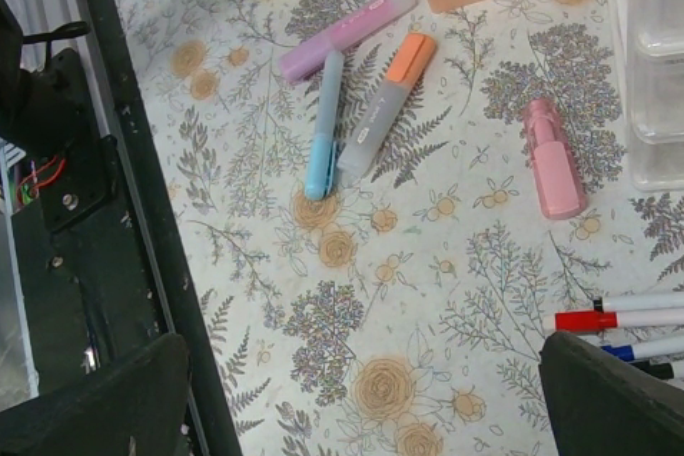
- If the image were cropped to keep only x >= width / 2, would the pink highlighter located at (557, 180) be cut out?
= no
- After a 180-degree roll of the camera about its lens axis, is the orange highlighter located at (409, 62) pictured to the left or right of the pink highlighter located at (557, 180)?
= right
